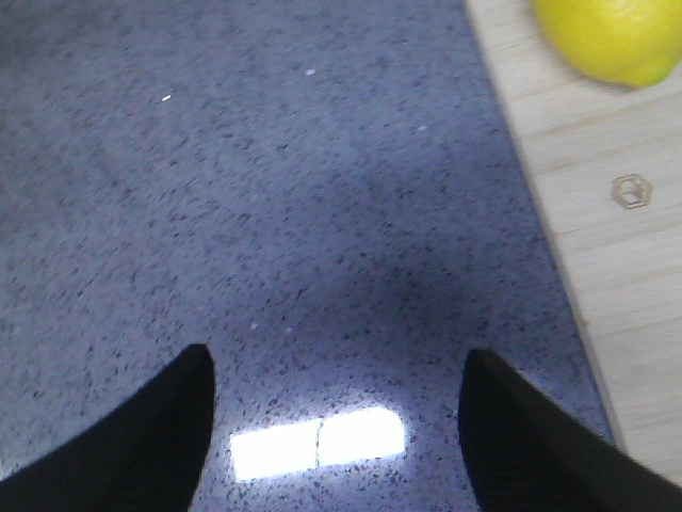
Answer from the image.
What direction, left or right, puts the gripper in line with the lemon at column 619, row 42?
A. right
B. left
A
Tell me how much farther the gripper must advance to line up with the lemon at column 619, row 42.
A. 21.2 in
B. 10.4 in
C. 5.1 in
C
